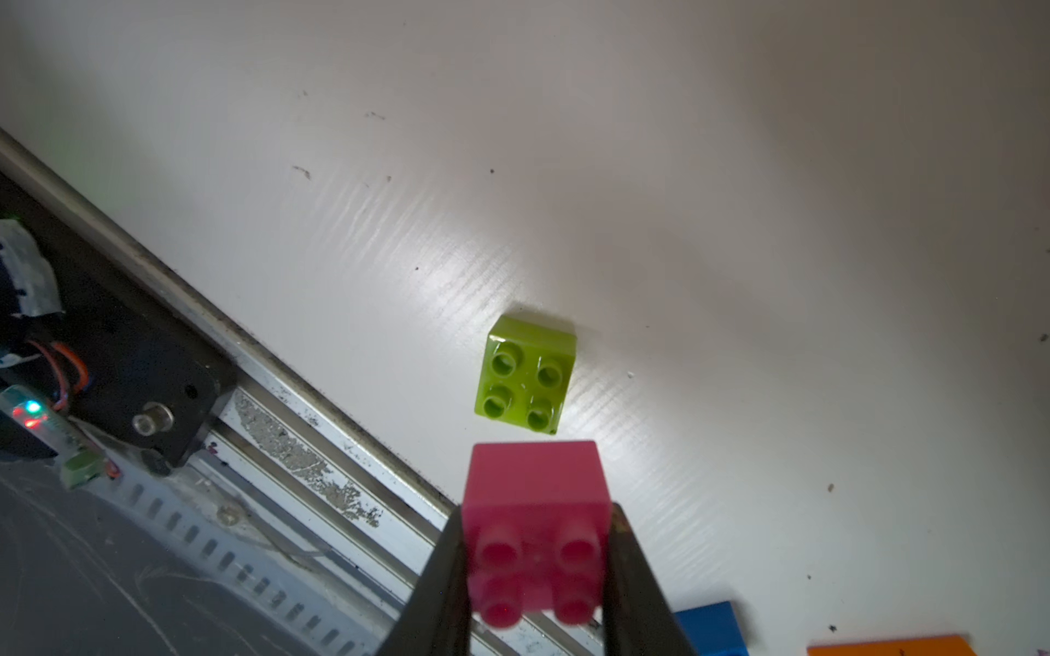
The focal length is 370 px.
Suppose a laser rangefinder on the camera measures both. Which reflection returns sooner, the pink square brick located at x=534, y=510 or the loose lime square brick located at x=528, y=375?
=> the pink square brick
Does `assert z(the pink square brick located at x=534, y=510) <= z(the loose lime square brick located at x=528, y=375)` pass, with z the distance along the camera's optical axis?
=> yes
